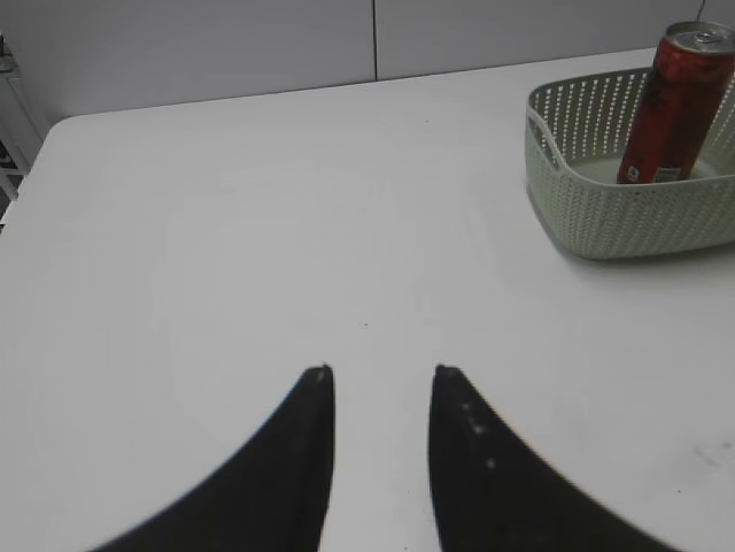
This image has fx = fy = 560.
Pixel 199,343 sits 40.0 cm from the camera.
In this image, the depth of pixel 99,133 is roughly 60.6 cm.
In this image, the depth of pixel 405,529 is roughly 30.8 cm.
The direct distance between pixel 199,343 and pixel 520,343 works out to 22.5 cm.
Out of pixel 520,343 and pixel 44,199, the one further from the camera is pixel 44,199.
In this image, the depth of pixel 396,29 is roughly 63.4 cm.
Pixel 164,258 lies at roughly 46.4 cm from the camera.
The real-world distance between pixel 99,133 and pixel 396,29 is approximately 34.2 cm.
